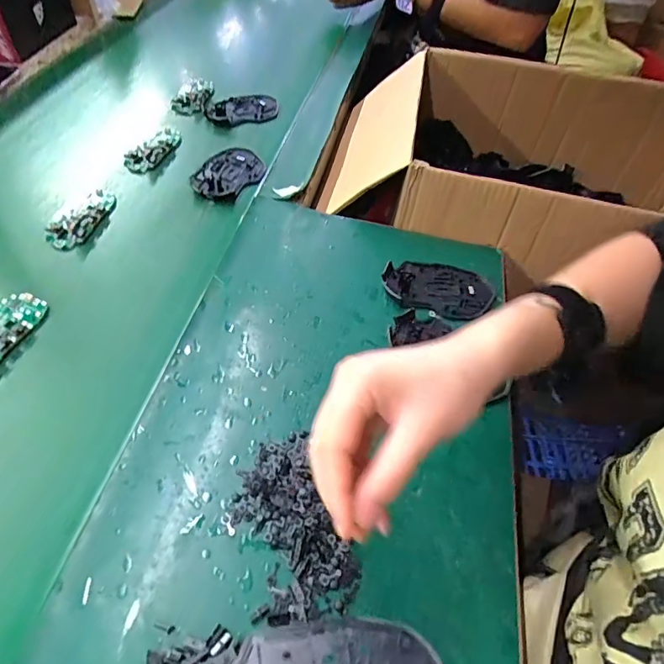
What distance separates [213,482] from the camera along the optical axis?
34.8 centimetres

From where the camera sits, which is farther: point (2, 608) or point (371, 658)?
point (2, 608)

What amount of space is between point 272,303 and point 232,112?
375 millimetres

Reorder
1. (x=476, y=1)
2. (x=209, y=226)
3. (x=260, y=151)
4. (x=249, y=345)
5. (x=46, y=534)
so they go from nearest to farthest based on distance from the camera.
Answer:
(x=46, y=534)
(x=249, y=345)
(x=209, y=226)
(x=260, y=151)
(x=476, y=1)

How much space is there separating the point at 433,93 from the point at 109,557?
0.73 meters

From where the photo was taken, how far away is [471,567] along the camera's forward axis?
0.33m

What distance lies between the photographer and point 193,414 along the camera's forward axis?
0.38 m

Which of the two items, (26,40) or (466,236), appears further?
(26,40)

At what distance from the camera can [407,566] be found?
330mm

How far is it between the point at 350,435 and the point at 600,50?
8.027ft

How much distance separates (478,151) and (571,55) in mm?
1791

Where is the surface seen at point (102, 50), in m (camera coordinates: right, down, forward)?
(-0.411, -0.504, 0.849)

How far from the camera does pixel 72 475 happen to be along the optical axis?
0.37 metres

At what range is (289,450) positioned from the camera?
0.37 m

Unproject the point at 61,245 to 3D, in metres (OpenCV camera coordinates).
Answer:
(-0.285, -0.092, 0.499)

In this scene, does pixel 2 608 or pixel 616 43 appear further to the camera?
pixel 616 43

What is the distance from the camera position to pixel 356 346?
44.4 cm

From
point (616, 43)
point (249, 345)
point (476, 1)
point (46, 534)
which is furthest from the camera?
point (616, 43)

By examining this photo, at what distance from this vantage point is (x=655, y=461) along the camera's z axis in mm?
258

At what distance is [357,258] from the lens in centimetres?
51.6

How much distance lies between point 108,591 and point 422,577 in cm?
20.5

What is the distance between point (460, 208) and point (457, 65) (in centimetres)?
34.3

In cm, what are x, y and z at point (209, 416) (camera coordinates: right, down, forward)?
(-9.9, 6.8, 38.2)
